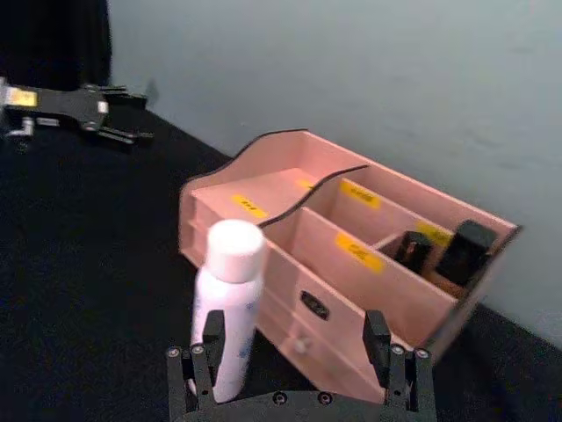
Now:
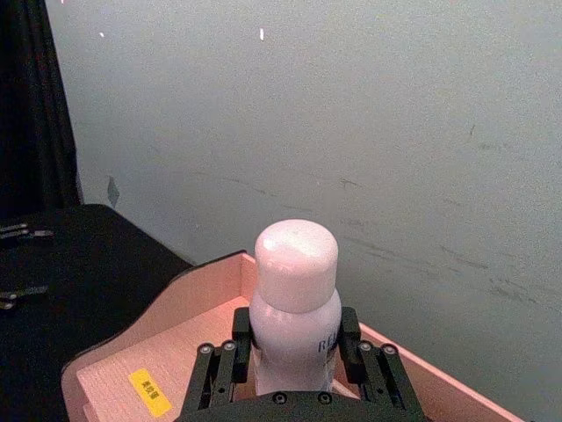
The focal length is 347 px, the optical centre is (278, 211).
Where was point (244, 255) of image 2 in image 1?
[305, 132]
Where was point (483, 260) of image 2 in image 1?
[497, 139]
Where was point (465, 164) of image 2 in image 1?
[499, 63]
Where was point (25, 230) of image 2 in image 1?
[126, 93]
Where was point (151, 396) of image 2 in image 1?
[250, 209]
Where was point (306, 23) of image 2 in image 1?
out of view
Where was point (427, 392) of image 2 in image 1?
[449, 216]
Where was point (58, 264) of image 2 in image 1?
hidden
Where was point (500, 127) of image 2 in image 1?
[533, 31]
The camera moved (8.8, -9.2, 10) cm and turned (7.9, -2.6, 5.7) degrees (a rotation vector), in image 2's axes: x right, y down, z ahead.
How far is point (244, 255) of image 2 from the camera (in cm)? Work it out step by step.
In image 1: (305, 132)
Lens distortion: small
With the camera's turn undone = (305, 132) rotated by (-7.9, 2.6, -5.7) degrees = (315, 178)
Disparity in y = 178 - 255 = -77 px
Pixels from centre = 178 - 211 = -33 px
Depth = (focal length × move down - pixels from centre × move ahead) / disparity = (347 × (-9.2) - (-33) × 10) / (-77) = (-3192.4 - (-330)) / (-77) = -2862.4 / (-77) = 37.2 cm
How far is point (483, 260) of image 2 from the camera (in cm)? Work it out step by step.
In image 1: (497, 139)
Lens distortion: small
With the camera's turn undone = (497, 139) rotated by (-7.9, 2.6, -5.7) degrees = (508, 164)
Disparity in y = 164 - 260 = -96 px
Pixels from centre = 164 - 211 = -47 px
Depth = (focal length × move down - pixels from centre × move ahead) / disparity = (347 × (-9.2) - (-47) × 10) / (-96) = (-3192.4 - (-470)) / (-96) = -2722.4 / (-96) = 28.4 cm
